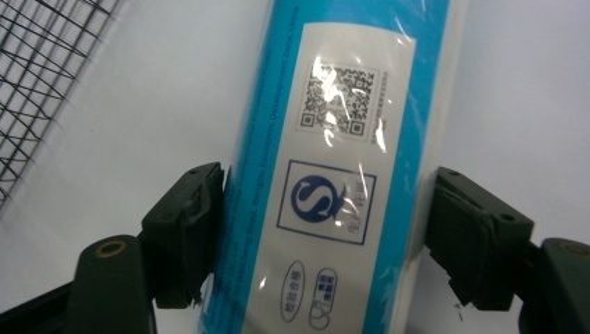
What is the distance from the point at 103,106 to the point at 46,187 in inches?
2.17

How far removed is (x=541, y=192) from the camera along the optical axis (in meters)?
0.102

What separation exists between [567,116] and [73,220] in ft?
0.716

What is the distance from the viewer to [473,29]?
0.365 ft

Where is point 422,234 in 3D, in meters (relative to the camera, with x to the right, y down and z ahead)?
(0.035, 0.019, 0.084)

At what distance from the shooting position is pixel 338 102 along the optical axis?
2.75 inches

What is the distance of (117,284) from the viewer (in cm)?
5.4

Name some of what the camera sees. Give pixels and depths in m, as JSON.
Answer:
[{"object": "tube", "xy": [334, 174], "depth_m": 0.069}]

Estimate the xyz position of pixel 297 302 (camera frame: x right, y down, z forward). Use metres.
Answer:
(0.001, 0.031, 0.068)

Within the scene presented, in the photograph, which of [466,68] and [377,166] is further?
[466,68]

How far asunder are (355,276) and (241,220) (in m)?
0.030

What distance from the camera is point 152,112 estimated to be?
14.7 cm

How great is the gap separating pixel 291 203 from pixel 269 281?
0.062 feet

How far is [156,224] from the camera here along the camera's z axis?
65 millimetres

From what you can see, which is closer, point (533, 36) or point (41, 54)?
point (533, 36)

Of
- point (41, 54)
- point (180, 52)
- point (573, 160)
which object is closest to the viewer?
point (573, 160)

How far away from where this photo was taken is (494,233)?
0.065m

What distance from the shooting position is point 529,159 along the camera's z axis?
104 mm
